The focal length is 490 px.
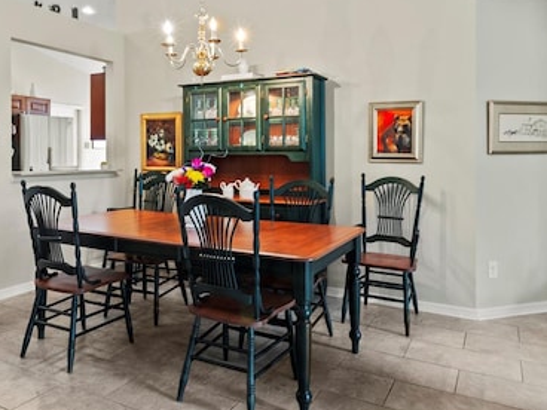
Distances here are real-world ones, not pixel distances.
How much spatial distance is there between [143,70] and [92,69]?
3.66 metres

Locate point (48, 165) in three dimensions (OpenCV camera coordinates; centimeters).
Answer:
(-307, -54, 641)

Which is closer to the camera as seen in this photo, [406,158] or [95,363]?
[95,363]

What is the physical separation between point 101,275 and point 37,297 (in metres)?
0.42

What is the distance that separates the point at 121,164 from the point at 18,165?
1342mm

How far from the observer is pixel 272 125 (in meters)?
4.31

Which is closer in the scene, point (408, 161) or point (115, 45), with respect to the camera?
point (408, 161)

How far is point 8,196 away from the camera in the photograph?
414 centimetres

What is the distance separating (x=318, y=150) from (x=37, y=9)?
2857 mm

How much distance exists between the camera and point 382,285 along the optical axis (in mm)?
3760

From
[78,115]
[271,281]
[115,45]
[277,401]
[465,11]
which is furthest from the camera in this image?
[78,115]

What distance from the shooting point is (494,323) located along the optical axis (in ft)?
12.9

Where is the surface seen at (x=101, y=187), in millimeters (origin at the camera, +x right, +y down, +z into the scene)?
(-1867, -186, 5168)

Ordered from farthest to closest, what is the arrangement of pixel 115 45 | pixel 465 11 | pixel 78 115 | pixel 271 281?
pixel 78 115, pixel 115 45, pixel 465 11, pixel 271 281

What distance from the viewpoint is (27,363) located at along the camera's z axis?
9.44 ft

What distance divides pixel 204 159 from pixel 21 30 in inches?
79.1

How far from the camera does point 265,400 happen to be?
8.31ft

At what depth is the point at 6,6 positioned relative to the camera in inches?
159

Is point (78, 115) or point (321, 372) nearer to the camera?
point (321, 372)

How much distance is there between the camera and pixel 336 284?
4.53 metres

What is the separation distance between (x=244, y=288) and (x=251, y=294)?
11.1 inches

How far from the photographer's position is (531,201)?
4.17m

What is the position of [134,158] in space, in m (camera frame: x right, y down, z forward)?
(-1.57, -0.53, 5.40)
